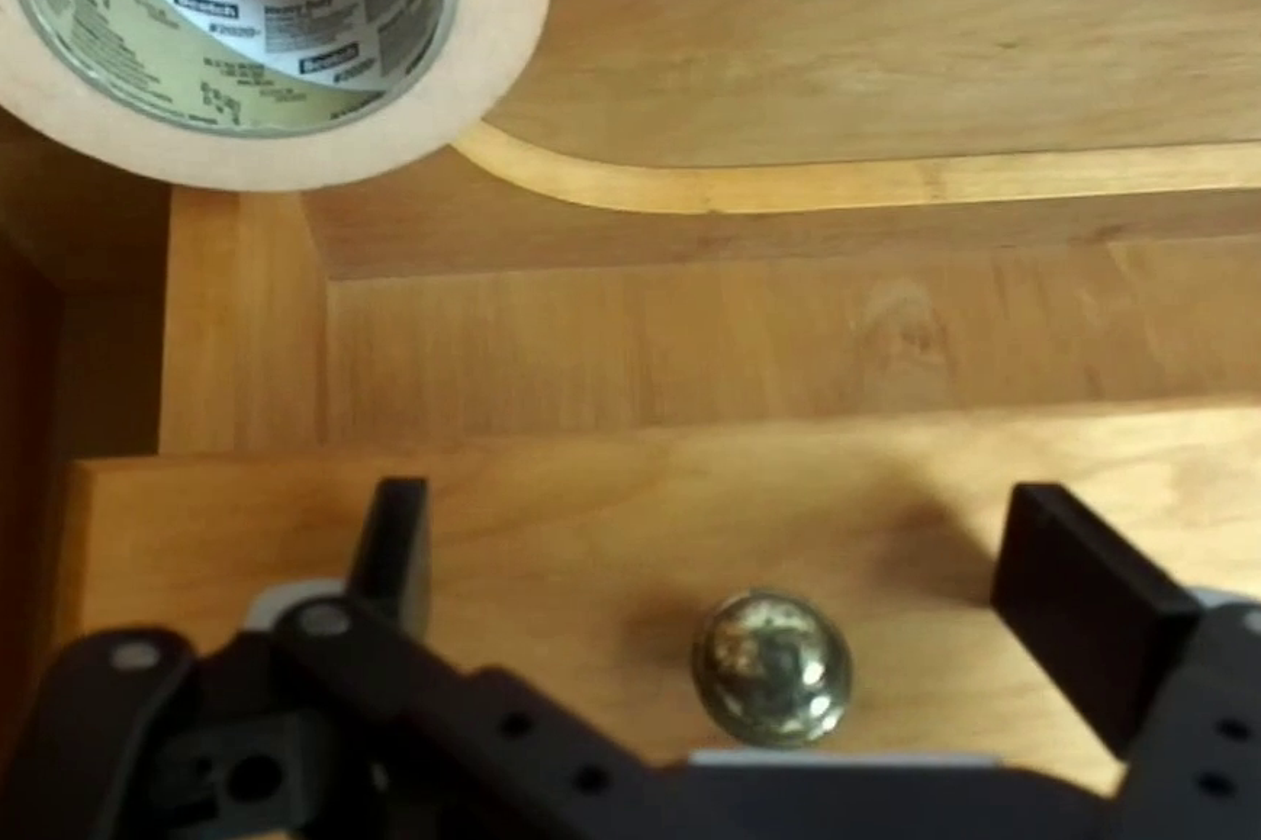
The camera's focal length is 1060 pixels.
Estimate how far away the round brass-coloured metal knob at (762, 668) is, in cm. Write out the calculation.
True span ≈ 2.3 cm
Edge pixels: (691, 658), (852, 681)
Span in the image = √((852 − 691)² + (681 − 658)²) = 163 px
Depth = focal length × true span ÷ span in the image = 1060 × 2.3 ÷ 163 = 15.0 cm
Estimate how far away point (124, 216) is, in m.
0.367
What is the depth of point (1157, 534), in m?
0.167
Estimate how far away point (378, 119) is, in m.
0.235
